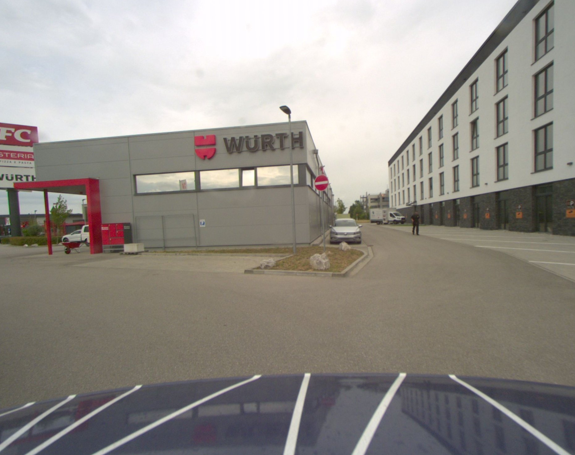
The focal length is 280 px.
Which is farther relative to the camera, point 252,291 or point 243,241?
point 243,241

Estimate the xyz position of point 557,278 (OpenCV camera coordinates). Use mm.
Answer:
(6350, 1201, 6116)

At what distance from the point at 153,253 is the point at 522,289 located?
15.8 meters

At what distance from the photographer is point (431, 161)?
1379 inches

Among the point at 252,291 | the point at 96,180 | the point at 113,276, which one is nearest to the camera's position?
the point at 252,291

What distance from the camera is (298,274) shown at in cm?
769

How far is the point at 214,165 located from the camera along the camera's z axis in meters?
15.9

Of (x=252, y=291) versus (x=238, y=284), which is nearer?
(x=252, y=291)

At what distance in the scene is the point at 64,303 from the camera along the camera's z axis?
6.88 m

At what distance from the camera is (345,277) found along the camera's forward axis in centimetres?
737

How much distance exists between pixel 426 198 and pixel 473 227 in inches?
555

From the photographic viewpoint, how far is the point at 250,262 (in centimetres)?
1113

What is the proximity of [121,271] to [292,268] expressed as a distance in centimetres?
693

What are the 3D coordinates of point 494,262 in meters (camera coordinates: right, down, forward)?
(6.77, 1.13, 8.67)

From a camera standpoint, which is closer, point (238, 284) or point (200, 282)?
point (238, 284)

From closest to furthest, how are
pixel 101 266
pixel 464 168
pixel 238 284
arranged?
pixel 238 284, pixel 101 266, pixel 464 168

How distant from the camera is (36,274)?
11576 millimetres

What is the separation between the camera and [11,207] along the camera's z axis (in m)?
50.8

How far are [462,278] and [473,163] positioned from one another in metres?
22.0

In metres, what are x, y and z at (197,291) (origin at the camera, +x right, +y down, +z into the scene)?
(-2.21, 1.58, 7.16)

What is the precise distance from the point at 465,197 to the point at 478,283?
22.9 meters

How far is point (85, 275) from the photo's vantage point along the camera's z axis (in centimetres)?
1069

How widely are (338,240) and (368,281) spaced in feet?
27.8
